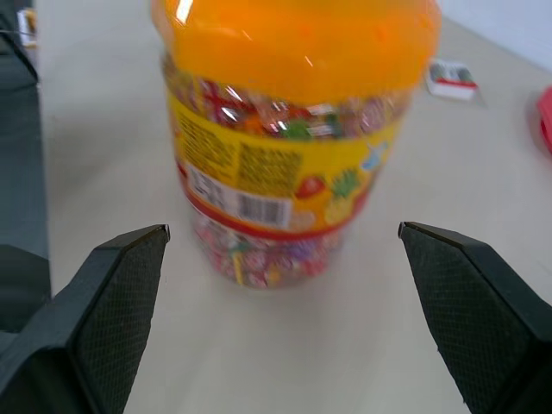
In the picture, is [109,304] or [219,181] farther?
[219,181]

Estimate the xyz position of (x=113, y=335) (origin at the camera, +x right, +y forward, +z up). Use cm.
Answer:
(-3.0, 6.5, -2.5)

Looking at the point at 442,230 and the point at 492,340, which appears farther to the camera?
the point at 442,230

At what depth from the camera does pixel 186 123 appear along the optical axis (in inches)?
6.47

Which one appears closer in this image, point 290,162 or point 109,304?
point 109,304

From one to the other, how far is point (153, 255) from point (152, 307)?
0.043 ft

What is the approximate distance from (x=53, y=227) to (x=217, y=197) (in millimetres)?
176

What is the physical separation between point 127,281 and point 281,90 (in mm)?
94

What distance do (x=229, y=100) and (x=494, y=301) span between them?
0.383 ft

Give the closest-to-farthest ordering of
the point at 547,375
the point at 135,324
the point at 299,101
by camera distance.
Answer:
1. the point at 547,375
2. the point at 135,324
3. the point at 299,101

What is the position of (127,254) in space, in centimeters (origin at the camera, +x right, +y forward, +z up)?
(-3.1, 7.4, -1.0)

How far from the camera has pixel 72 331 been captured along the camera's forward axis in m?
0.055

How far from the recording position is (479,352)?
0.217 ft

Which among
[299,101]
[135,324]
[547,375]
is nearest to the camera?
[547,375]

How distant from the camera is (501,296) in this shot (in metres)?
0.062

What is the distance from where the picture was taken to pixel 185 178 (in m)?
0.198

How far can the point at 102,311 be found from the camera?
62 mm

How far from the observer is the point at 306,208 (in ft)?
0.605

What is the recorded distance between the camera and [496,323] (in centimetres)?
6.2

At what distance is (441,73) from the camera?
493 millimetres

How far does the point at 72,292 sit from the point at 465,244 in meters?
0.081

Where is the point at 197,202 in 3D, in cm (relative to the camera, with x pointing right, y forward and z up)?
(-4.1, 20.1, 0.2)

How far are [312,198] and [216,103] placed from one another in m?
0.069
